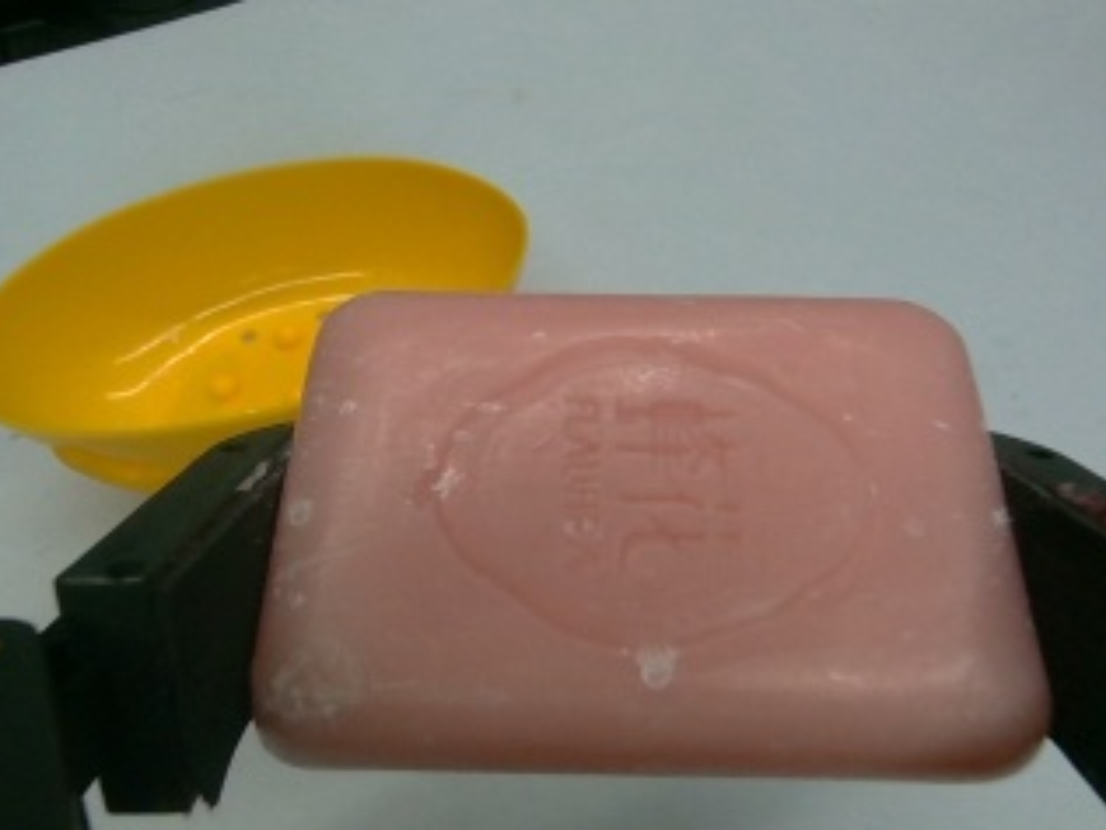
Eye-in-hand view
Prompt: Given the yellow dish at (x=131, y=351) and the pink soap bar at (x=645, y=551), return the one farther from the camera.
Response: yellow dish

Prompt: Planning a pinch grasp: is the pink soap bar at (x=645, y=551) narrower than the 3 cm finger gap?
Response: no

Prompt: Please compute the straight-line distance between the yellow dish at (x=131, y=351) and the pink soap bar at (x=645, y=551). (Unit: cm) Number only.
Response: 16.9

